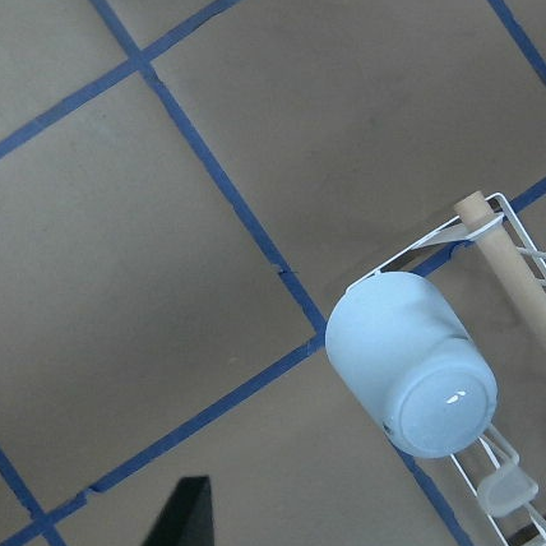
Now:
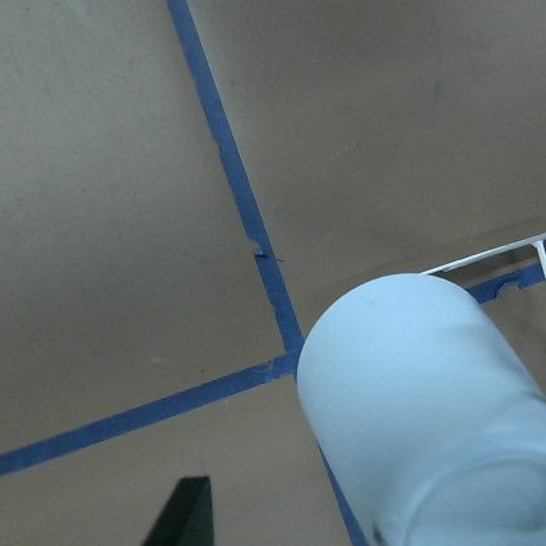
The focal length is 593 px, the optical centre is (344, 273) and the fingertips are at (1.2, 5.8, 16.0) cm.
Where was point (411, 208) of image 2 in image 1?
[376, 212]
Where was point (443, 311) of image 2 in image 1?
[402, 295]
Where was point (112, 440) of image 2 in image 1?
[219, 418]
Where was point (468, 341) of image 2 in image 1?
[419, 311]
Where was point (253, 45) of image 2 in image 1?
[236, 126]
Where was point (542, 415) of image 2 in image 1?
[458, 346]
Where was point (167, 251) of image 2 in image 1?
[219, 286]
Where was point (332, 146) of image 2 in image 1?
[310, 182]
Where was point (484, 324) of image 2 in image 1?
[427, 297]
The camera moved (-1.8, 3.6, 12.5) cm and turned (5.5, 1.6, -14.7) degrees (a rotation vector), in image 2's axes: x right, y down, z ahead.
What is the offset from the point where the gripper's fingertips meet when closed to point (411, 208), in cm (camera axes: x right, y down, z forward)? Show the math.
Same point in image 1: (376, 212)
Lens distortion: small
Without the rotation = (376, 212) rotated by (-5.5, -1.6, 14.7) degrees = (367, 276)
Disparity in y = 276 - 208 = 68 px
Pixels from centre = 276 - 273 = 3 px
Depth = (focal length * move down - pixels from centre * move ahead) / disparity = (593 * 3.6 - 3 * 12.5) / 68 = (2134.8 - 37.5) / 68 = 2097.3 / 68 = 30.8 cm
Right of the camera = (x - centre x) * depth / focal length = (411 - 344) * 30.8 / 593 = 3.5 cm
Down from the camera = (y - centre y) * depth / focal length = (208 - 273) * 30.8 / 593 = -3.4 cm
From the fingertips = (right, down, depth) - fingertips = (3.5, -3.4, 30.8) - (1.2, 5.8, 16.0) = (2.3, -9.2, 14.8) cm
Between the fingers? no
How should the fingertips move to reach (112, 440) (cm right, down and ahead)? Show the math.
Same point in image 1: (219, 418)
Lens distortion: small
Without the rotation = (219, 418) rotated by (-5.5, -1.6, 14.7) degrees = (157, 440)
Disparity in x = 157 - 112 = 45 px
Pixels from centre = 157 - 344 = -187 px
Depth = (focal length * move right - pixels from centre * move ahead) / disparity = (593 * (-1.8) - (-187) * 12.5) / 45 = (-1067.4 - (-2337.5)) / 45 = 1270.1 / 45 = 28.2 cm
Right of the camera = (x - centre x) * depth / focal length = (112 - 344) * 28.2 / 593 = -11.0 cm
Down from the camera = (y - centre y) * depth / focal length = (440 - 273) * 28.2 / 593 = 7.9 cm
From the fingertips = (right, down, depth) - fingertips = (-11.0, 7.9, 28.2) - (1.2, 5.8, 16.0) = (-12.2, 2.1, 12.2) cm
Between the fingers? no
